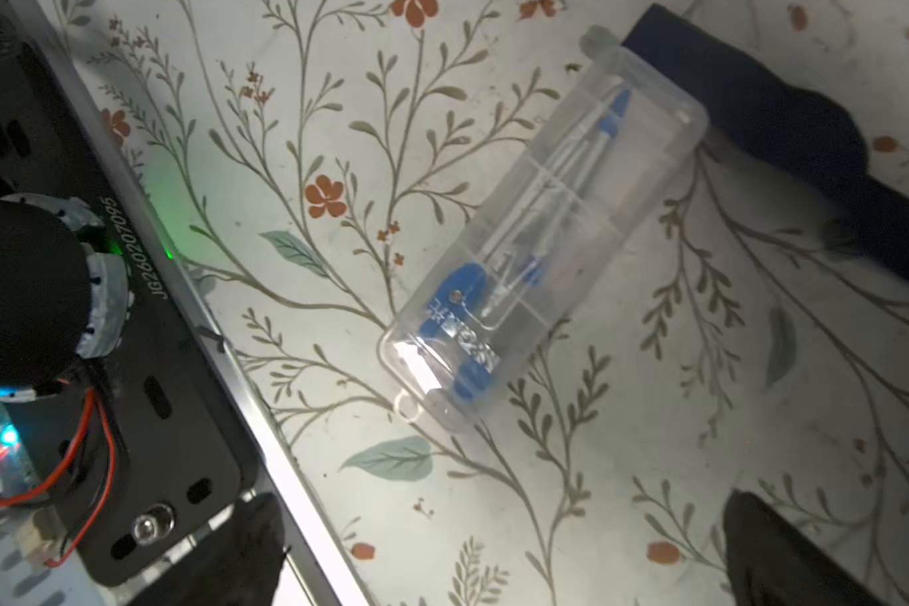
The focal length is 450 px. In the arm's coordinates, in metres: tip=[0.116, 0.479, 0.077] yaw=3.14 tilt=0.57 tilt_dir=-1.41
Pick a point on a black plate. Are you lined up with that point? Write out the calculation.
Black plate: at (171, 427)
Going straight down, the gripper lands at: (522, 433)
Gap right in the image ≈ -0.126 m
Gap up in the image ≈ 0.002 m
Image right, in the arm's axes = (cos(yaw), sin(yaw)) = (cos(3.14), sin(3.14)) = (-1.000, 0.002)
Image up, in the arm's axes = (-sin(yaw), cos(yaw)) = (-0.002, -1.000)
Move = gap right × image right + gap up × image up = -0.126 × (-1.000, 0.002) + 0.002 × (-0.002, -1.000) = (0.126, -0.002) m
New position = tip + move = (0.116, 0.479) + (0.126, -0.002) = (0.242, 0.477) m
Length of the move = √(0.126² + (-0.002)²) = 0.126 m
Lined up (within 0.02 m)? 0.126 ≥ 0.02, so no
